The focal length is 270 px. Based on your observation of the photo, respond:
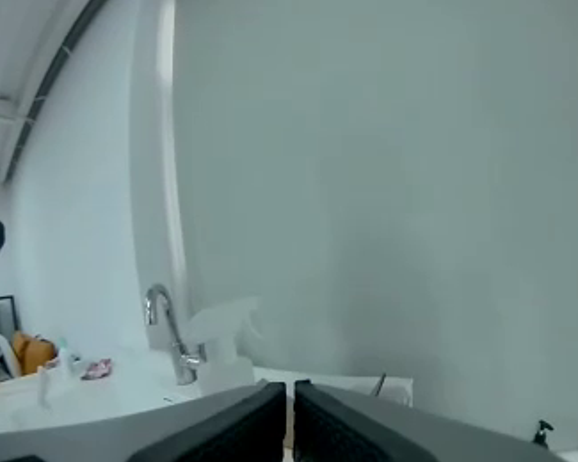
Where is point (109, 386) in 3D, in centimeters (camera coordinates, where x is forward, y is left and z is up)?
(62.6, 52.3, -44.6)

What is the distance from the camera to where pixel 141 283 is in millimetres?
811

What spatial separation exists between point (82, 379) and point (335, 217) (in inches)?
36.41

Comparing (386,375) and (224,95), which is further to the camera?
(224,95)

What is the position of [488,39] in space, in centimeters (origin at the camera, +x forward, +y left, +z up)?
(47.8, -47.4, 46.5)

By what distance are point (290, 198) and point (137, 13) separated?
1088 millimetres

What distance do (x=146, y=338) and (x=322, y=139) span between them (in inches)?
32.48

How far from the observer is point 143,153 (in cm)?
88.8

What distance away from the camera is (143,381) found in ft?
2.129

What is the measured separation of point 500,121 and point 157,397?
1041 mm

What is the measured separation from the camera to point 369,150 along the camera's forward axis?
63.9 cm

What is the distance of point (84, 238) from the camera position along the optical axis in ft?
3.333

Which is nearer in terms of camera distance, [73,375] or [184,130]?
[73,375]

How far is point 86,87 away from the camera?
1100mm

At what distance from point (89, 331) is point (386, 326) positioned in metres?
1.240

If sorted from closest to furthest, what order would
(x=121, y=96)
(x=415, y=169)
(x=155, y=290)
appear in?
(x=155, y=290)
(x=415, y=169)
(x=121, y=96)

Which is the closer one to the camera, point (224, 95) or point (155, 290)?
point (155, 290)

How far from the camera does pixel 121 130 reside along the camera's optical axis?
86.5cm

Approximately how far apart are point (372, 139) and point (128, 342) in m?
1.024

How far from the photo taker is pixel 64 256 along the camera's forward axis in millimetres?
1167

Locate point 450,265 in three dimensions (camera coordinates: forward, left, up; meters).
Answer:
(0.551, -0.367, -0.077)

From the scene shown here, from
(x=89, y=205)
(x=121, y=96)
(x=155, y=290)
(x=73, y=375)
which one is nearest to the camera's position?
(x=155, y=290)

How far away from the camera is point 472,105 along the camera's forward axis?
1.686 ft
